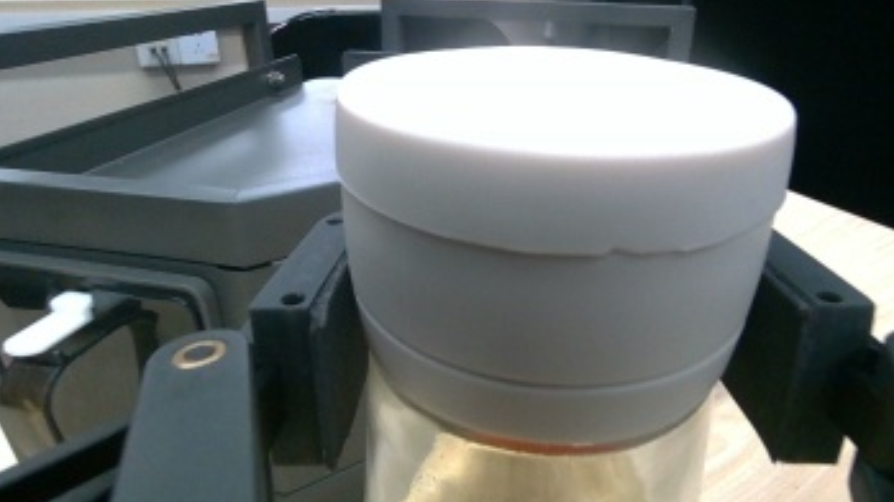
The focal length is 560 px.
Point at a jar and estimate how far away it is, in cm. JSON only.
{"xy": [567, 272], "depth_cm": 5.8}
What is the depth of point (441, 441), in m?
0.07
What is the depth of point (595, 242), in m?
0.06
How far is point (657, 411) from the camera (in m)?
0.07
